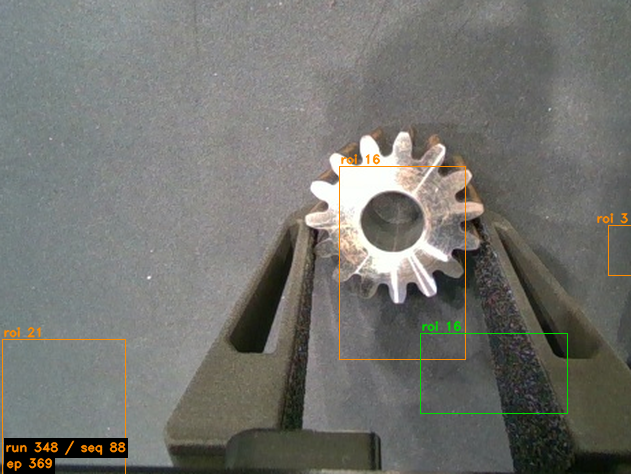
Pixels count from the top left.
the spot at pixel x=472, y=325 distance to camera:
13.5 cm
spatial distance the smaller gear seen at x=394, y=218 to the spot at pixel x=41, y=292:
13.0 cm
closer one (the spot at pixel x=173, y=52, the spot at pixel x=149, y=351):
the spot at pixel x=173, y=52
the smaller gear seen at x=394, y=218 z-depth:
12.1 cm
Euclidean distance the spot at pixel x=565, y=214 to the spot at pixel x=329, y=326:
8.0 cm
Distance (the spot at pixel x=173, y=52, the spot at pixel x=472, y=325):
12.0 cm
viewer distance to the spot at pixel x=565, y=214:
11.9 cm
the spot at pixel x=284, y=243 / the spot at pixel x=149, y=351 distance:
8.6 cm
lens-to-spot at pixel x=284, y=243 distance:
10.8 cm
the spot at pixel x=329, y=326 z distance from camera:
14.6 cm
